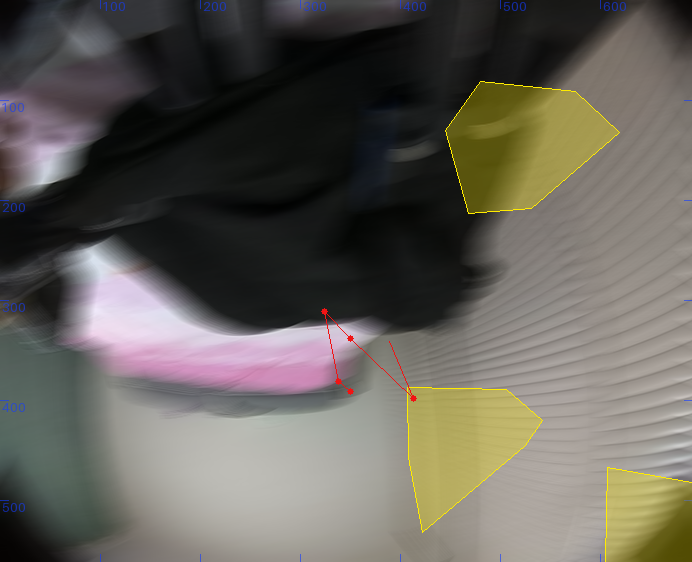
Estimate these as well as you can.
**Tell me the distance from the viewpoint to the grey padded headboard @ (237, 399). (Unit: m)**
1.64 meters

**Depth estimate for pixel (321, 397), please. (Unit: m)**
1.73 meters

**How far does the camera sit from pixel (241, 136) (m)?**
0.07 meters

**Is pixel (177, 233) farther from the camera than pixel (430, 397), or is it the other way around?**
pixel (430, 397)

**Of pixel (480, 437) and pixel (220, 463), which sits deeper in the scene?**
pixel (220, 463)

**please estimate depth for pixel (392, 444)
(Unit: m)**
1.86 meters

